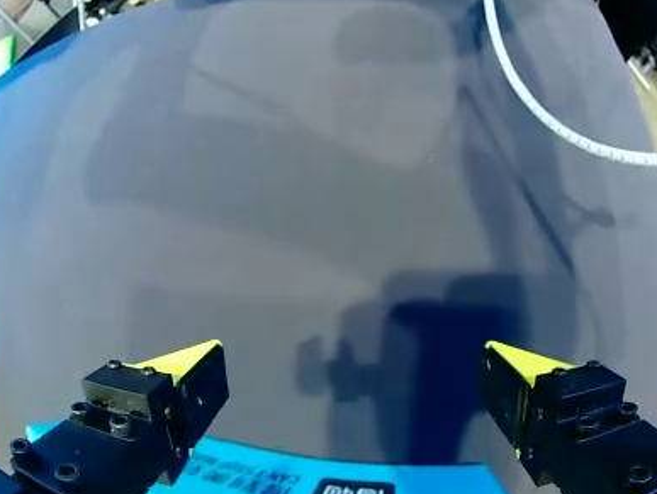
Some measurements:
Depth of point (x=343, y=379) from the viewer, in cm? ~29.7 cm
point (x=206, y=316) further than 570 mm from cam no
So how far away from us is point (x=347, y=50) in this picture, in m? ~0.378 m
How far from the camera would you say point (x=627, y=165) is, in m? ~0.284 m
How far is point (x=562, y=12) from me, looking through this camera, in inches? ~13.4 in
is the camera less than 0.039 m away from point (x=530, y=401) no
